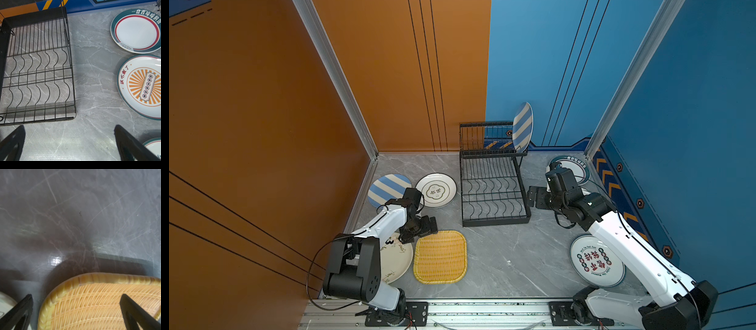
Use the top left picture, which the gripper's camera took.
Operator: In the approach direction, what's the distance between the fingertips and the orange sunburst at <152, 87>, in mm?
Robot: It's 200 millimeters.
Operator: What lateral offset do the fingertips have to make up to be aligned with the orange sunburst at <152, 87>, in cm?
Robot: From here, 28 centimeters right.
